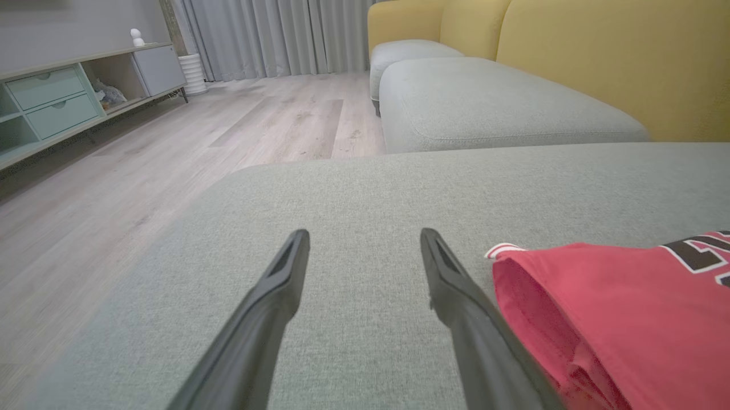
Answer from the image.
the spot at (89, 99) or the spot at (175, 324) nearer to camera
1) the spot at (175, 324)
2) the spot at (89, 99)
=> 1
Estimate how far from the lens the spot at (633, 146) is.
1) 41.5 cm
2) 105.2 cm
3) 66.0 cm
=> 1
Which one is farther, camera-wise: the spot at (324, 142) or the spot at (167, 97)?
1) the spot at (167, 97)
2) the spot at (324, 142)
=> 1
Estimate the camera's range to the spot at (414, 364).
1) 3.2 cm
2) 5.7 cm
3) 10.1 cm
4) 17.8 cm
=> 4
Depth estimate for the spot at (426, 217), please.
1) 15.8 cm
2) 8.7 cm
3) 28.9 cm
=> 3
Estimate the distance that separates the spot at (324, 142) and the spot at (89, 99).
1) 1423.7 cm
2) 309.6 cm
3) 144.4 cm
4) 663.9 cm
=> 3
